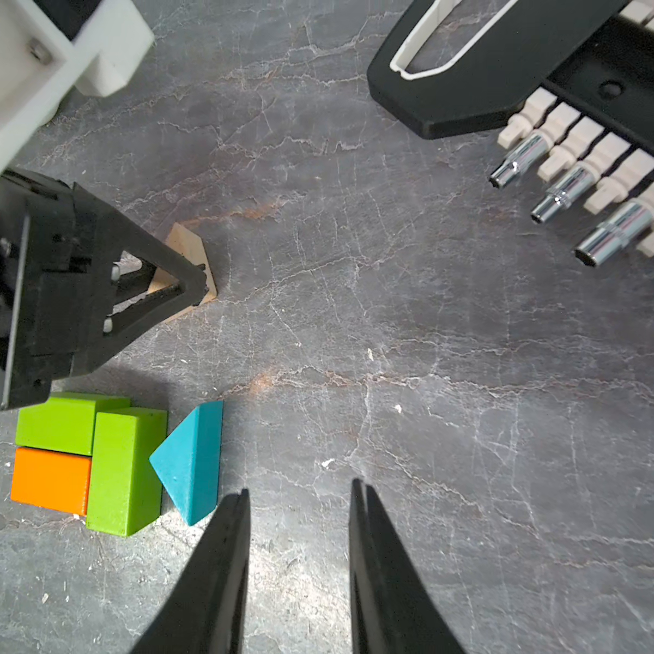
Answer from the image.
The orange cuboid at (50, 479) lies ahead of the gripper tips, along the gripper axis, by 3.8 inches.
To be in line with the teal triangular prism at (191, 464), the fingertips should slide 2.3 inches left.
Only counting the approach direction, the teal triangular prism at (191, 464) is forward of the fingertip plane by 3.2 inches.
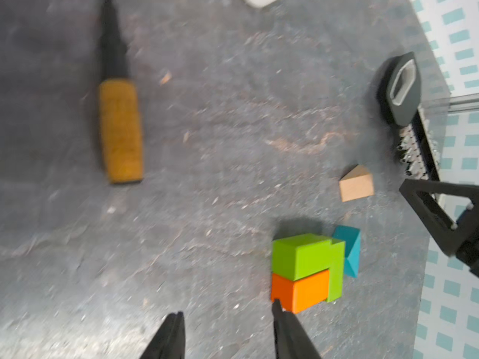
The orange cuboid at (300, 291) lies ahead of the gripper tips, along the gripper axis, by 4.4 inches.
To be in line with the orange cuboid at (300, 291), the fingertips should slide 2.8 inches right.
Only counting the approach direction, the yellow-handled screwdriver at (121, 129) is forward of the fingertip plane by 3.1 inches.
